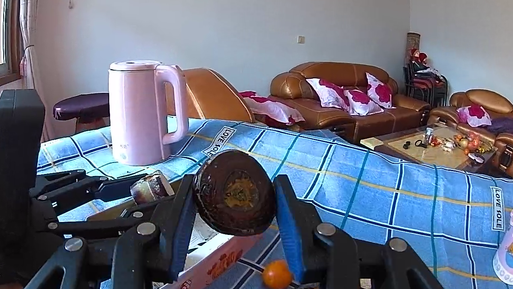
Input: If a depth cutoff kept only the closer of the orange seen at x=276, y=277 and the dark brown fruit seen at x=233, y=195, would the orange seen at x=276, y=277 be cut out?
Output: Yes.
Input: Suppose both were swapped for identical balls at the same spots. Which ball would appear larger, the dark brown fruit seen at x=233, y=195 or the orange seen at x=276, y=277?
Output: The dark brown fruit.
Input: If the image were displayed upside down on a monitor, which of the dark brown fruit seen at x=233, y=195 or the orange seen at x=276, y=277 would a viewer see further down the screen?
Output: The dark brown fruit.
